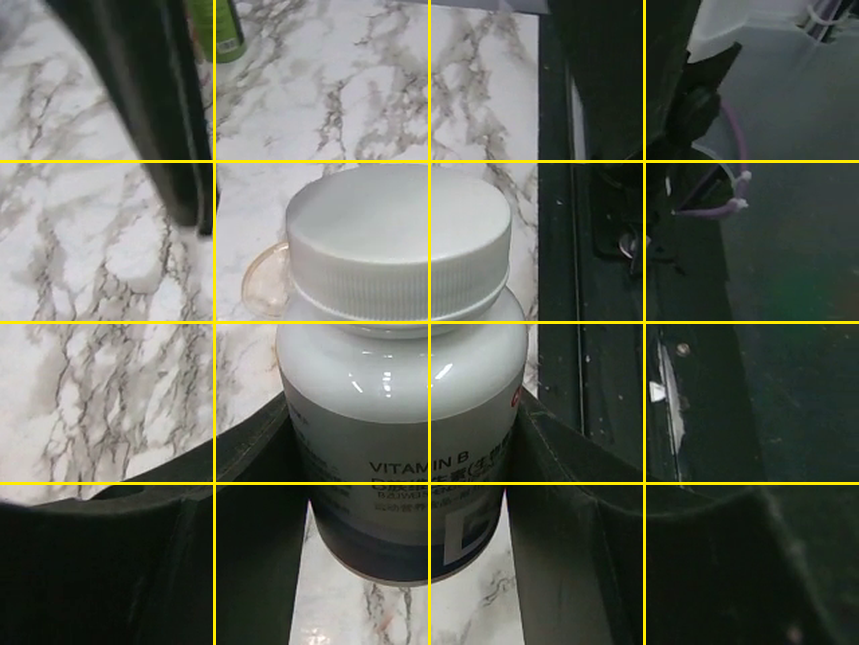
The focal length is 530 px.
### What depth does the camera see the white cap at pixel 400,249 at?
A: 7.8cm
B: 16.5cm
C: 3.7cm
A

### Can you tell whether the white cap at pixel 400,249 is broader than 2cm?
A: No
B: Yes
B

